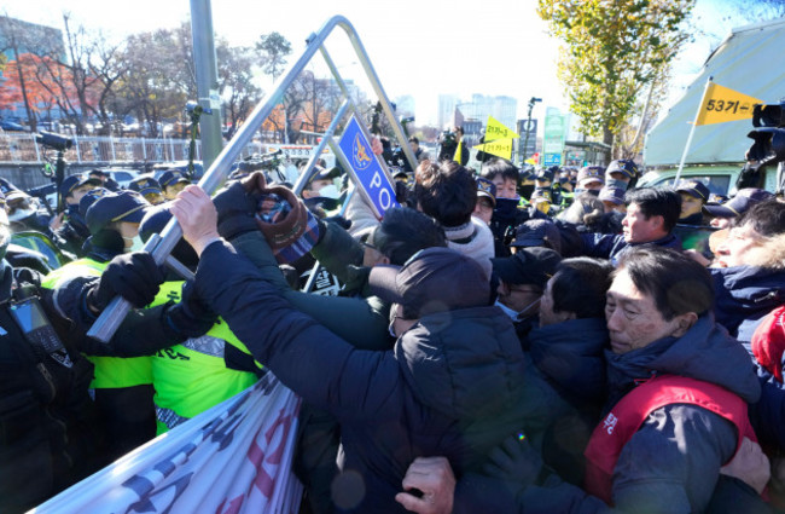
Question: I'd like to know the width of the navy blue jacket at pixel (382, 387). Tell me briefly.
Answer: Looks like 1.7ft.

Question: How far does the camera sit from the protester at pixel (571, 359)? Tell me briefly.
Answer: That's 5.2ft.

Question: Estimate the physical length of the navy blue jacket at pixel (382, 387) from the picture. Tell me briefly.
Answer: About 2.8ft.

